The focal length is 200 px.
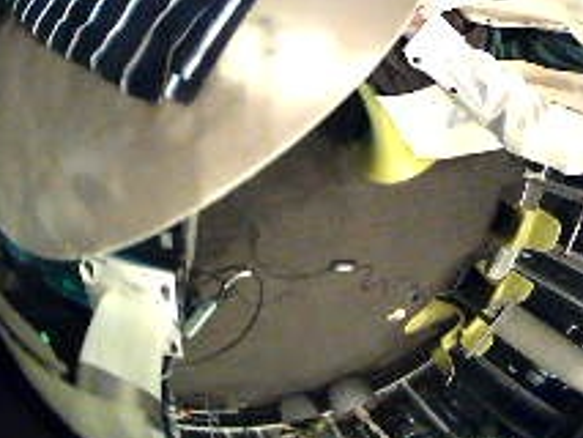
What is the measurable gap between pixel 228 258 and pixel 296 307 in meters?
0.594

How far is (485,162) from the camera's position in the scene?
1.284 m

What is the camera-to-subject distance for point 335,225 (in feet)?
3.687

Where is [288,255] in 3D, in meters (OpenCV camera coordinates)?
(-0.017, 0.200, 1.145)

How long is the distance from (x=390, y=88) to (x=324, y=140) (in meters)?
0.556

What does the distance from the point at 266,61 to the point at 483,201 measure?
2.325m

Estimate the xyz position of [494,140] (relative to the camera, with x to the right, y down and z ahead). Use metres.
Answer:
(0.517, -0.161, 0.342)

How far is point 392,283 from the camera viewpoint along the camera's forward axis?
1544 millimetres

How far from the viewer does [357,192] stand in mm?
1057

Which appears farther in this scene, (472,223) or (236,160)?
(472,223)

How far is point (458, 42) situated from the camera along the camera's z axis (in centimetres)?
17.2

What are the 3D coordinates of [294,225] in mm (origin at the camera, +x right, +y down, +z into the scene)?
(13, 36, 1060)

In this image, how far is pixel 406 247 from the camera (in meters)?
1.392

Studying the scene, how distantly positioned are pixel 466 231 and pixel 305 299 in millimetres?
1633

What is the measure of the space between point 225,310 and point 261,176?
87.8 cm

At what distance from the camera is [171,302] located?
23.9 centimetres

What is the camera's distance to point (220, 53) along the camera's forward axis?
9.1 centimetres

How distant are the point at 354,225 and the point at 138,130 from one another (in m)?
1.147

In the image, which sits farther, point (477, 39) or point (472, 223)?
point (472, 223)

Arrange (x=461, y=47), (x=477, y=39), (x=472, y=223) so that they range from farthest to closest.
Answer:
(x=472, y=223), (x=477, y=39), (x=461, y=47)

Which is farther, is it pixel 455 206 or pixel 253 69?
pixel 455 206

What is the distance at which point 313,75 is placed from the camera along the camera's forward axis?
113 millimetres

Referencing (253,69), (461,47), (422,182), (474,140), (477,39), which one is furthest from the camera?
(422,182)
